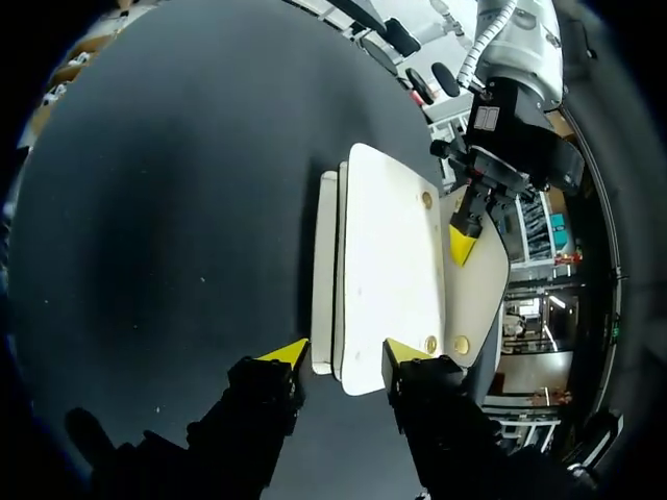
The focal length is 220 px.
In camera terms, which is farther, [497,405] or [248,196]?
[497,405]

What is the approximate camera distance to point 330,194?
187 millimetres

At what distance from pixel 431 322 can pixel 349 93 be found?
13.12 inches

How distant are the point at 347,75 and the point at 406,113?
0.212 m

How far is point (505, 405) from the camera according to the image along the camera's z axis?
1.691 metres

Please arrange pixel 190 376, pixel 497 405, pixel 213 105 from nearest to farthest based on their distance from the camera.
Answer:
1. pixel 190 376
2. pixel 213 105
3. pixel 497 405

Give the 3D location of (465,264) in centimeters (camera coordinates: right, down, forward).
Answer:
(12.0, 0.6, 19.8)

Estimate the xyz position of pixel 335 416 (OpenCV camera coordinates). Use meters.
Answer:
(-0.011, 0.161, 0.183)

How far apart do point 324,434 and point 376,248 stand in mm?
191

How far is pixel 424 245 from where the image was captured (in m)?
0.202

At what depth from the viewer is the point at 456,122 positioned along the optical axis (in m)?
2.719

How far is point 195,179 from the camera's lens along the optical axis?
122mm

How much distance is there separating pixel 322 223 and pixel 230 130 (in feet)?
0.376

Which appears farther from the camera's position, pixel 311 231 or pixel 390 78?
pixel 390 78

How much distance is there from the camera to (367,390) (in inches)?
5.47

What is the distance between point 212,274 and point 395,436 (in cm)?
34.3

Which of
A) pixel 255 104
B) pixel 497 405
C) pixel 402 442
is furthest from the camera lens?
pixel 497 405

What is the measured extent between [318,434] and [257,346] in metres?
0.117

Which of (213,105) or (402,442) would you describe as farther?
(402,442)

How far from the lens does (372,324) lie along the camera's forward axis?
0.491 ft

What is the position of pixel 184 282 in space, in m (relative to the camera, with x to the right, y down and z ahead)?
(-0.103, 0.016, 0.113)

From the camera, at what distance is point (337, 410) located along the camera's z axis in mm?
186

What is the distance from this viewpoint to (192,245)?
0.119 meters
